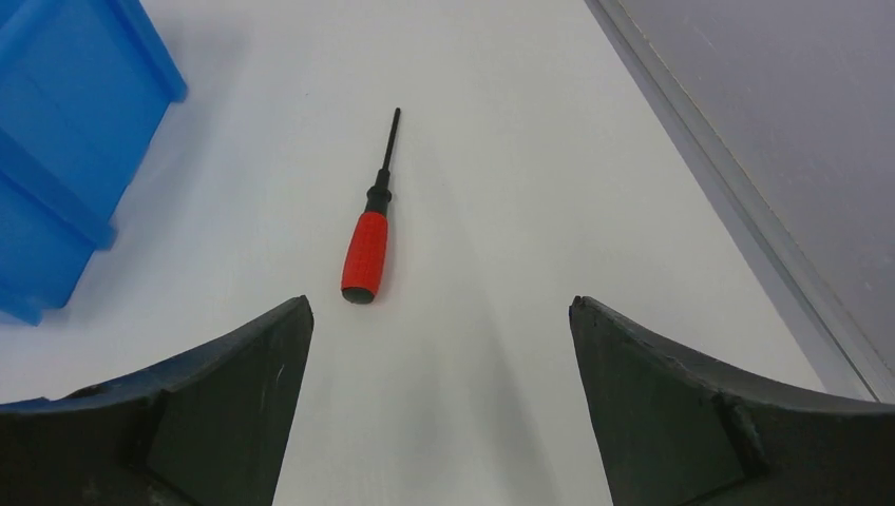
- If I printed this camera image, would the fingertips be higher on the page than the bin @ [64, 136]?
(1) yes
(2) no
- 2
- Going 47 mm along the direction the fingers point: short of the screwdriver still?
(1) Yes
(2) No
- 1
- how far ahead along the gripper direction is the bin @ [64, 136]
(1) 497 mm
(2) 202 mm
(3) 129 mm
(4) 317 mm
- 3
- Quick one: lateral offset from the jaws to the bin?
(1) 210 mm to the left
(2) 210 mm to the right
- 1
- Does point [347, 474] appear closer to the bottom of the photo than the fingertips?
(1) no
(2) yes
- 2
